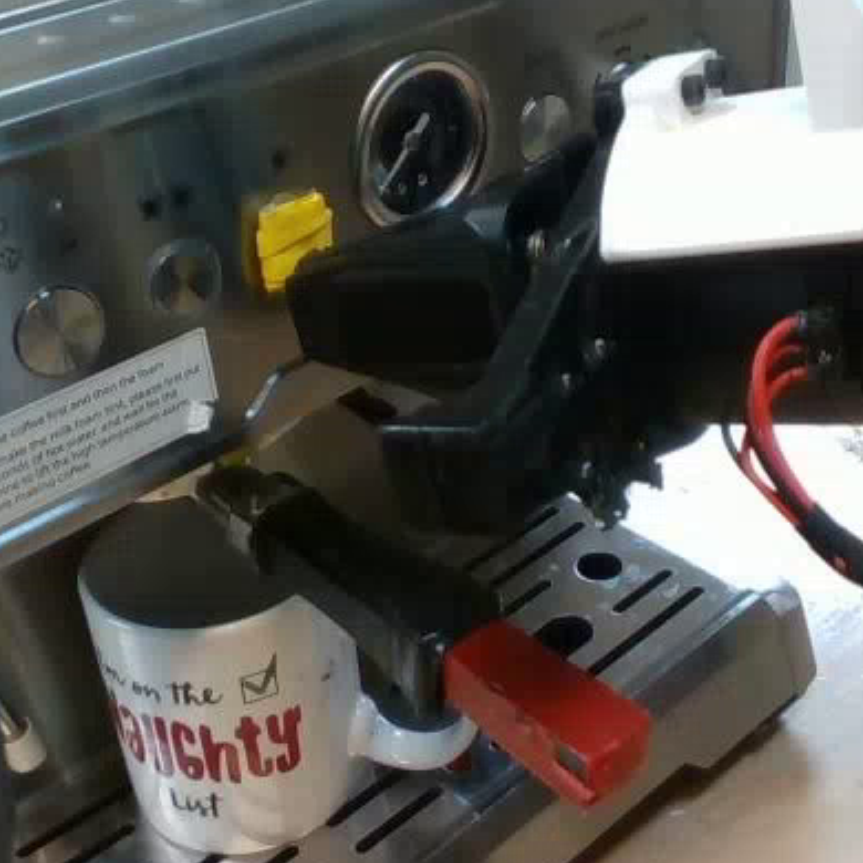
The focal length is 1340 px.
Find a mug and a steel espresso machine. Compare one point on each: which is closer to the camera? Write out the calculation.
Mug: at (248, 724), depth ≈ 40.6 cm
Steel espresso machine: at (47, 113), depth ≈ 26.2 cm
Comparison: 26.2 < 40.6
Answer: steel espresso machine
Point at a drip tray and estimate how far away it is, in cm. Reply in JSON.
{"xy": [715, 656], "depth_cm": 49.9}
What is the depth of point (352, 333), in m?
0.291
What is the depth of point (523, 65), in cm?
34.7
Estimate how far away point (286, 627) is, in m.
0.396
